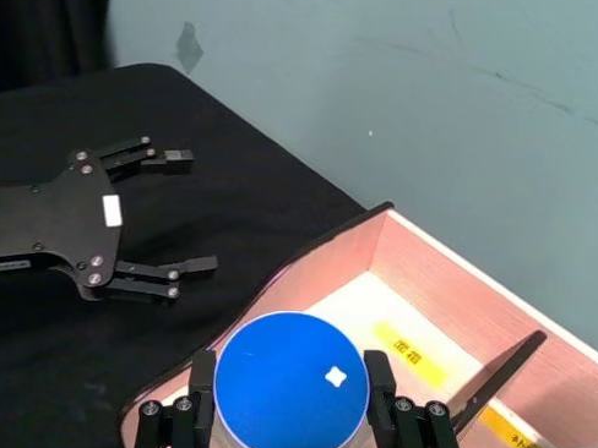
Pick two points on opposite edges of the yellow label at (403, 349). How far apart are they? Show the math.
Real size: about 4.8 cm
Endpoints: (375, 325), (441, 382)
Size in the image = sqrt((441 - 375)^2 + (382 - 325)^2) = 87 px
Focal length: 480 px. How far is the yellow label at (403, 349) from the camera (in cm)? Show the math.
Distance = focal length * real size / size in the image = 480 * 4.8 / 87 = 26.5 cm
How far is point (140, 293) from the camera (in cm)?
26.4
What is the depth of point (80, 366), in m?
0.350
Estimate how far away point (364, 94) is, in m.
0.472
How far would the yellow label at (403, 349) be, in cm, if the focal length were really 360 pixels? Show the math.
Distance = focal length * real size / size in the image = 360 * 4.8 / 87 = 19.9 cm
